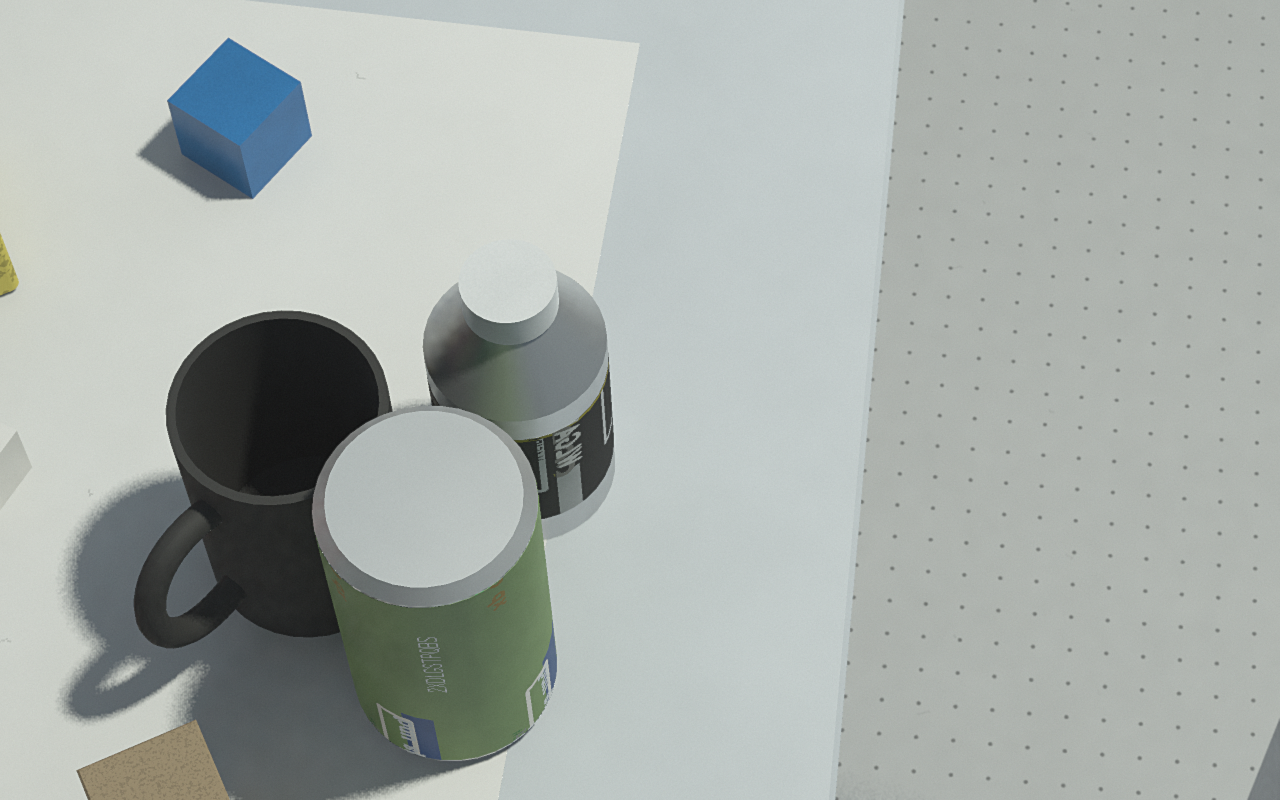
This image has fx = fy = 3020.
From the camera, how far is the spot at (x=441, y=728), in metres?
0.939
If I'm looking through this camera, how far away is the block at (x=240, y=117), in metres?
1.052
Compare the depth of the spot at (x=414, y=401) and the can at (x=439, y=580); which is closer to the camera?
can at (x=439, y=580)
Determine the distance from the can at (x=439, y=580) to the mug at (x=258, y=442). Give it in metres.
0.158
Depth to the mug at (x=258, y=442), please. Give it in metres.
0.999
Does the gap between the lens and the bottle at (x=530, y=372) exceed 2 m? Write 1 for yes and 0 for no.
0
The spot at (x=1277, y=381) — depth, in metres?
2.080
